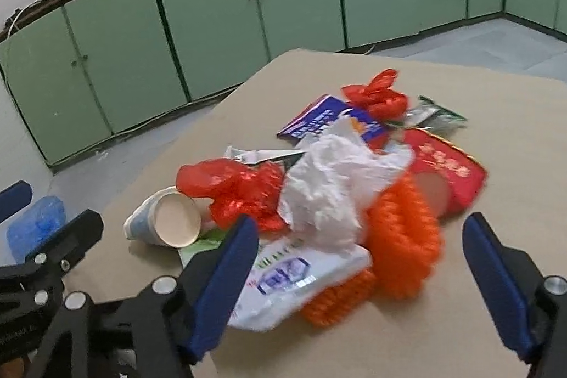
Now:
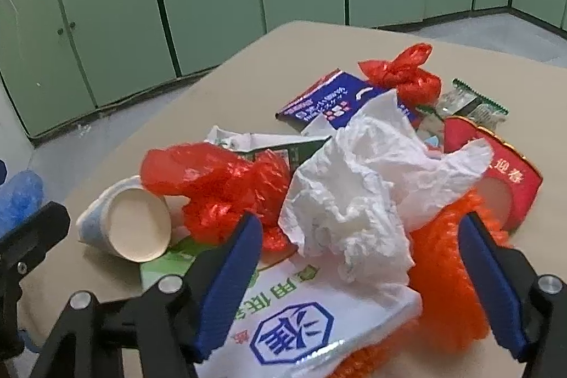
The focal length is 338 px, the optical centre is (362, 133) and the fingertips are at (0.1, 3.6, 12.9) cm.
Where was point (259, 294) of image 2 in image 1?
[264, 259]
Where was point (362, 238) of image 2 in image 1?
[324, 210]
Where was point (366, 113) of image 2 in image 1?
[331, 131]
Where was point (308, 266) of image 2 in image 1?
[297, 239]
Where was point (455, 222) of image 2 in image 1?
[390, 201]
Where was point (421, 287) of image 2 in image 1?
[370, 246]
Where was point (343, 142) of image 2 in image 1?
[314, 152]
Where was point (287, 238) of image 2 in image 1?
[283, 221]
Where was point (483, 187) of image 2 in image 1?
[421, 179]
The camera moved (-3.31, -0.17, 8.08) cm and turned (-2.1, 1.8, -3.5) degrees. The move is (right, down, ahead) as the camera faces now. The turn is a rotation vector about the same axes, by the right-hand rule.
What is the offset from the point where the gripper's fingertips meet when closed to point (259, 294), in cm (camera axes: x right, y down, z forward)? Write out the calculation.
Same point in image 1: (264, 259)
Lens distortion: too large to triangulate
Estimated depth ≈ 15.0 cm
Right of the camera ≈ -5.2 cm
Down from the camera ≈ 8.1 cm
Offset = (right, down, depth) - fingertips = (-5.2, 8.1, 15.0) - (0.1, 3.6, 12.9) = (-5.3, 4.5, 2.1) cm
Between the fingers? no
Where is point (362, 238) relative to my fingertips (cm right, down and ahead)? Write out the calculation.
Same point in image 1: (324, 210)
Lens distortion: small
Corrected for the turn = (324, 210) rotated by (2.1, -1.8, 3.5) degrees = (309, 195)
Shift in x = 309 - 362 = -53 px
Pixels from centre = 309 - 362 = -53 px
Depth = (focal length · move right - pixels from centre · move ahead) / shift = (338 · (-3.31) - (-53) · 8.08) / (-53) = (-1118.78 - (-428.24)) / (-53) = -690.54 / (-53) = 13.0 cm
Right of the camera = (x - centre x) · depth / focal length = (362 - 362) · 13.0 / 338 = 0.0 cm
Down from the camera = (y - centre y) · depth / focal length = (238 - 133) · 13.0 / 338 = 4.0 cm
Offset = (right, down, depth) - fingertips = (0.0, 4.0, 13.0) - (0.1, 3.6, 12.9) = (-0.1, 0.4, 0.1) cm
Between the fingers? yes
